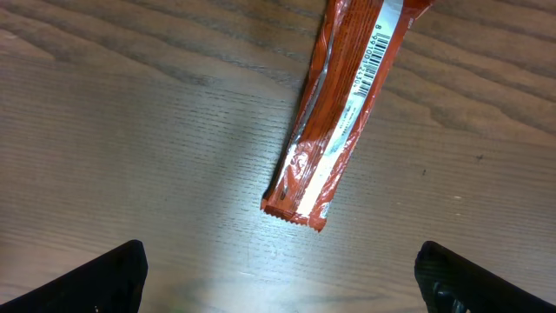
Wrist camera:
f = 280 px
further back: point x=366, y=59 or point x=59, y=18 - Point x=59, y=18.
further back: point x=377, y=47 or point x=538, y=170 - Point x=538, y=170.
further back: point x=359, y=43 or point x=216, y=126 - Point x=216, y=126.
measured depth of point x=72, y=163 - 21 centimetres.
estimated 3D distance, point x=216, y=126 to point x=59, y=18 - 11 centimetres.
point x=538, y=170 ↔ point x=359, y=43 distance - 18 centimetres.
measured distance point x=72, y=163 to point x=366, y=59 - 22 centimetres.
